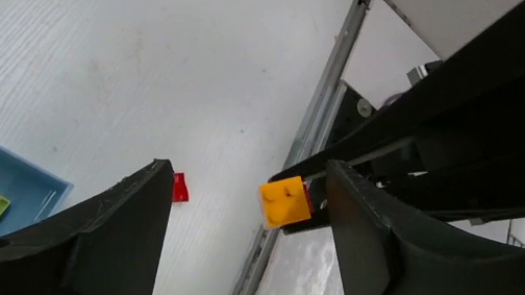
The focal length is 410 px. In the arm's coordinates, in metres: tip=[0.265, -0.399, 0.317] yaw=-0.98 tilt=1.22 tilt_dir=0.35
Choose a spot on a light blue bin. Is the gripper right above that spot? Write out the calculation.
Light blue bin: at (35, 192)
Where the gripper would land: (90, 208)
Error right in the image ≈ -0.049 m
Error up in the image ≈ 0.013 m
Image right, in the arm's axes = (cos(yaw), sin(yaw)) = (cos(-0.98), sin(-0.98)) = (0.557, -0.830)
Image up, in the arm's axes = (-sin(yaw), cos(yaw)) = (0.830, 0.557)
Move = error right × image right + error up × image up = -0.049 × (0.557, -0.830) + 0.013 × (0.830, 0.557) = (-0.017, 0.048) m
Target = tip + move = (0.265, -0.399) + (-0.017, 0.048) = (0.248, -0.351) m
Length of the move = √((-0.017)² + 0.048²) = 0.051 m
Lined up (within 0.02 m)? 0.051 ≥ 0.02, so no
